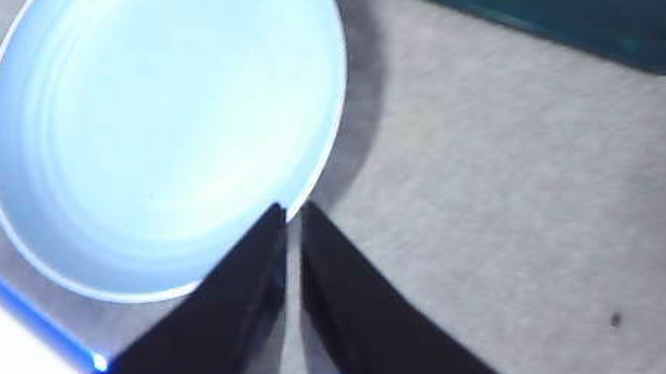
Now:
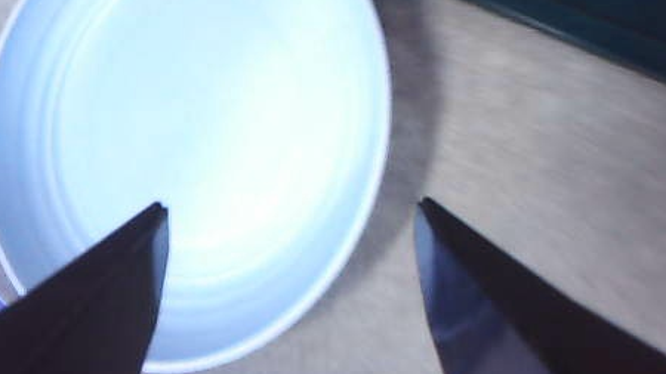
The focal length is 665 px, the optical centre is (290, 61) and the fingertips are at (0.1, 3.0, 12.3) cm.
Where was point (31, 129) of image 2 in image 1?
[30, 121]
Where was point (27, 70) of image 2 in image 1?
[26, 72]
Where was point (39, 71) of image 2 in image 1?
[36, 73]
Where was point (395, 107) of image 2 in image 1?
[349, 77]
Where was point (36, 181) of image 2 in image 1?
[35, 162]
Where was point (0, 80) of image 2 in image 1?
[1, 82]
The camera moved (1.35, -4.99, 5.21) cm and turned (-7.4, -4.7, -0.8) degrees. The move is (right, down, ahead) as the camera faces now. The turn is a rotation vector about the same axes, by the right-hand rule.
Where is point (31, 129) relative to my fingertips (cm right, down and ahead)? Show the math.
In image 1: (30, 121)
Lens distortion: small
Corrected for the turn = (30, 121) rotated by (7.4, 4.7, 0.8) degrees = (92, 31)
Shift in y = 31 - 129 = -98 px
Pixels from centre = 31 - 61 = -30 px
Depth = (focal length * move down - pixels from centre * move ahead) / shift = (665 * (-4.99) - (-30) * 5.21) / (-98) = (-3318.35 - (-156.3)) / (-98) = -3162.05 / (-98) = 32.3 cm
Right of the camera = (x - centre x) * depth / focal length = (31 - 290) * 32.3 / 665 = -12.6 cm
Down from the camera = (y - centre y) * depth / focal length = (129 - 61) * 32.3 / 665 = 3.3 cm
From the fingertips = (right, down, depth) - fingertips = (-12.6, 3.3, 32.3) - (0.1, 3.0, 12.3) = (-12.7, 0.3, 20.0) cm
Would closing now pinch that exact spot? no
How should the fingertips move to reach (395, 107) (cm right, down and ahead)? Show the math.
In image 1: (349, 77)
Lens distortion: small
Corrected for the turn = (349, 77) rotated by (7.4, 4.7, 0.8) degrees = (405, -8)
Shift in y = -8 - 107 = -115 px
Pixels from centre = -8 - 61 = -69 px
Depth = (focal length * move down - pixels from centre * move ahead) / shift = (665 * (-4.99) - (-69) * 5.21) / (-115) = (-3318.35 - (-359.49)) / (-115) = -2958.86 / (-115) = 25.7 cm
Right of the camera = (x - centre x) * depth / focal length = (395 - 290) * 25.7 / 665 = 4.1 cm
Down from the camera = (y - centre y) * depth / focal length = (107 - 61) * 25.7 / 665 = 1.8 cm
From the fingertips = (right, down, depth) - fingertips = (4.1, 1.8, 25.7) - (0.1, 3.0, 12.3) = (4.0, -1.2, 13.4) cm
Would closing now pinch that exact spot? no
